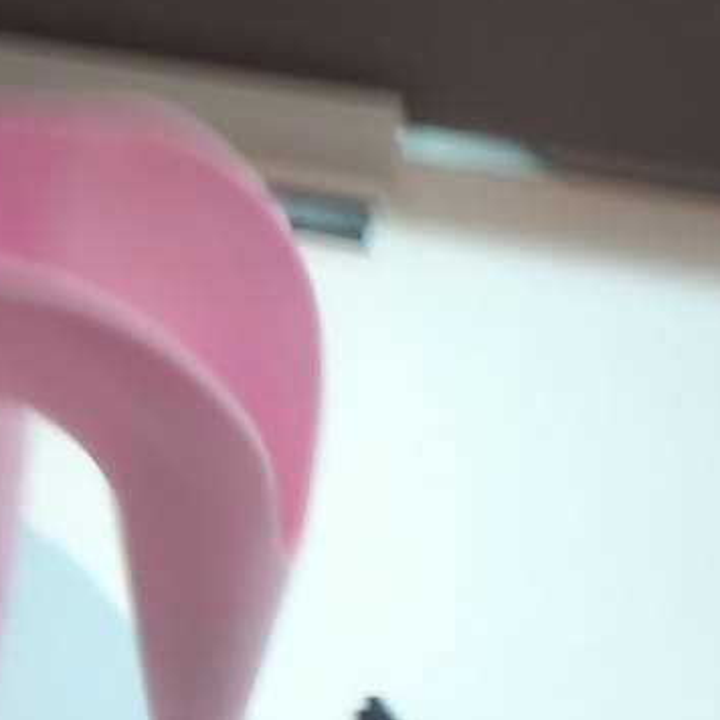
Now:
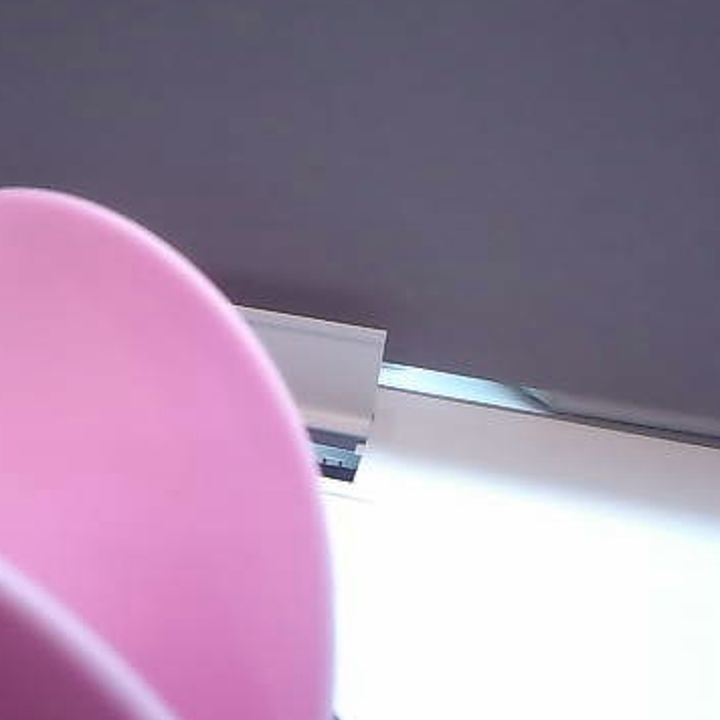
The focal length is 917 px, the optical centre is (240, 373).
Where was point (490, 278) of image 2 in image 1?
[503, 38]
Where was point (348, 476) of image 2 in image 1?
[357, 235]
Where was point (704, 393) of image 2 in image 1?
[708, 148]
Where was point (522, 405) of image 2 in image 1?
[533, 164]
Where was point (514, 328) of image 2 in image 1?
[526, 89]
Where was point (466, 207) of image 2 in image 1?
out of view
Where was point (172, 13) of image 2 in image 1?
out of view
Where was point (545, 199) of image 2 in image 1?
out of view
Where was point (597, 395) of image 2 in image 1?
[604, 153]
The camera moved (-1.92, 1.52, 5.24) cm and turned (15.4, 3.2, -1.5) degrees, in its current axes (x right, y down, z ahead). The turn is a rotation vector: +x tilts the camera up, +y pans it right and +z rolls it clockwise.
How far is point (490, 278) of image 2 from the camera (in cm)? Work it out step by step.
Match in image 1: (503, 38)
Lens distortion: small
Corrected for the turn = (503, 38) rotated by (-15.4, -3.2, 1.5) degrees = (440, 307)
Disparity in x = 440 − 490 = -50 px
Pixels from centre = 440 − 240 = 200 px
Depth = (focal length × move right − pixels from centre × move ahead) ÷ disparity = (917 × (-1.92) − 200 × 5.24) ÷ (-50) = (-1760.64 − 1048) ÷ (-50) = -2808.64 ÷ (-50) = 56.2 cm
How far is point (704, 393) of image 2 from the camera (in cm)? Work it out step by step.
Match in image 1: (708, 148)
Lens distortion: small
Corrected for the turn = (708, 148) rotated by (-15.4, -3.2, 1.5) degrees = (636, 412)
Disparity in x = 636 − 704 = -68 px
Pixels from centre = 636 − 240 = 396 px
Depth = (focal length × move right − pixels from centre × move ahead) ÷ disparity = (917 × (-1.92) − 396 × 5.24) ÷ (-68) = (-1760.64 − 2075.04) ÷ (-68) = -3835.68 ÷ (-68) = 56.4 cm
